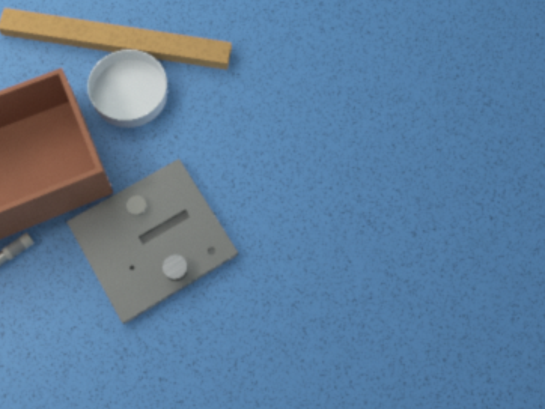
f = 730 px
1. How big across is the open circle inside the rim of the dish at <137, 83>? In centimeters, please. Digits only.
9.0
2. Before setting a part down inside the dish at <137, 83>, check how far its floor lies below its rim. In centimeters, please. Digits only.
2.1
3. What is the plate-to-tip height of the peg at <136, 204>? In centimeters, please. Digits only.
0.7
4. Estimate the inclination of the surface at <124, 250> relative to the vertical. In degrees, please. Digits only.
90
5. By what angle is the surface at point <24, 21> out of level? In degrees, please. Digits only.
0
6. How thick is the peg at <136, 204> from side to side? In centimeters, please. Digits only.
2.1
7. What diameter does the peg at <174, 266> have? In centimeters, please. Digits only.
2.6
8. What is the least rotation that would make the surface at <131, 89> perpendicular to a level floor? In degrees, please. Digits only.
90
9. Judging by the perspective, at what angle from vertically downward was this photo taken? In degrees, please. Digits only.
18
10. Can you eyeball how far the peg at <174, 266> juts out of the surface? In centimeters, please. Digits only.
1.4
